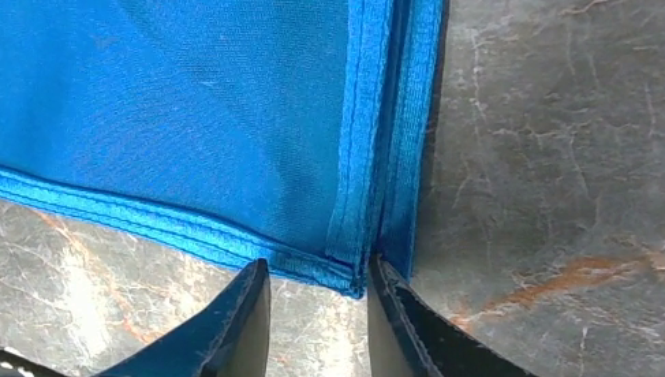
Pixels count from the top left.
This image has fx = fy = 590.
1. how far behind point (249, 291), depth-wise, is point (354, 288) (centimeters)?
About 3.5 centimetres.
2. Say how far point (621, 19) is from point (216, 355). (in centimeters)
~9.1 centimetres
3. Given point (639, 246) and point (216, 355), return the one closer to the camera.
Point (216, 355) sits closer.
